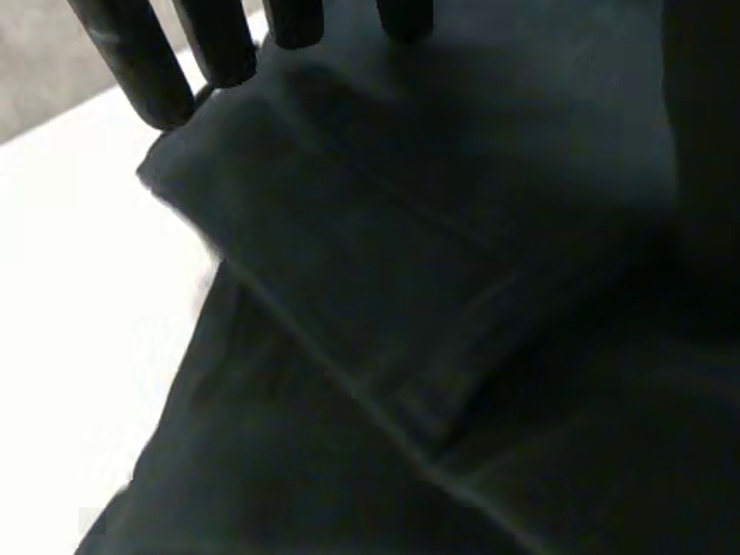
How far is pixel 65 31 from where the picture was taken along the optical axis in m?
0.594

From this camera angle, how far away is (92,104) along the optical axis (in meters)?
0.600

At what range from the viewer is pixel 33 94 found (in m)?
0.595

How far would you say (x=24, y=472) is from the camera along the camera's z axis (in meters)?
0.302

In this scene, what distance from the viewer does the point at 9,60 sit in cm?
57.8

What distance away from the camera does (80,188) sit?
1.551 ft

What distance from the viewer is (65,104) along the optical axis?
24.13 inches
